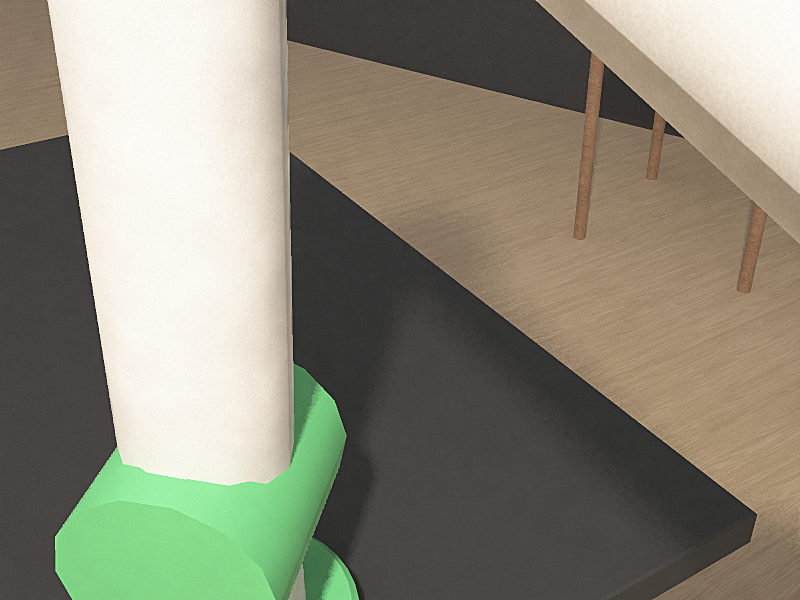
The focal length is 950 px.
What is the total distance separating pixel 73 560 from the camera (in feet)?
1.379

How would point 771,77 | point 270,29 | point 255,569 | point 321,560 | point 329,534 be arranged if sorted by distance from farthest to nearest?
point 329,534 → point 321,560 → point 255,569 → point 270,29 → point 771,77

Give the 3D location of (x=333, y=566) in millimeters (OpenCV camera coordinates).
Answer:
(-37, 149, 534)

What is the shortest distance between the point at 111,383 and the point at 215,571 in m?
0.091

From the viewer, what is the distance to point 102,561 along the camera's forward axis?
1.366 feet

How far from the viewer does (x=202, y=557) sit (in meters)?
0.400

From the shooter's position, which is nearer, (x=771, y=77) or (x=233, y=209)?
(x=771, y=77)

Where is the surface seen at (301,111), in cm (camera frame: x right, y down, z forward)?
(-29.1, -55.8, 282.4)

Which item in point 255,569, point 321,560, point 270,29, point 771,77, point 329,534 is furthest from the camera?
point 329,534

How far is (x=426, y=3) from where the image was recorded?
116.26 inches

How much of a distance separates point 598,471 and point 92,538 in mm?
356

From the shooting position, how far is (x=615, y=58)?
0.180 m

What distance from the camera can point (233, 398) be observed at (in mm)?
385

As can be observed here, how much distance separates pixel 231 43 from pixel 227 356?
123 mm

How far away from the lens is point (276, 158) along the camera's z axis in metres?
0.349

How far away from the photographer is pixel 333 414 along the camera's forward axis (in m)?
0.486

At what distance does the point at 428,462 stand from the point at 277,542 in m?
0.254

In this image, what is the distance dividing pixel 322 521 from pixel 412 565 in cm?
6.8

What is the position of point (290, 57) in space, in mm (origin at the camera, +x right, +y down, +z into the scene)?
(-371, -822, 3234)

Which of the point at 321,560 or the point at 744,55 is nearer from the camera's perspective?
the point at 744,55

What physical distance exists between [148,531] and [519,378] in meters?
0.390

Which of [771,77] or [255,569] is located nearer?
[771,77]

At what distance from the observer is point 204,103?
0.313 metres
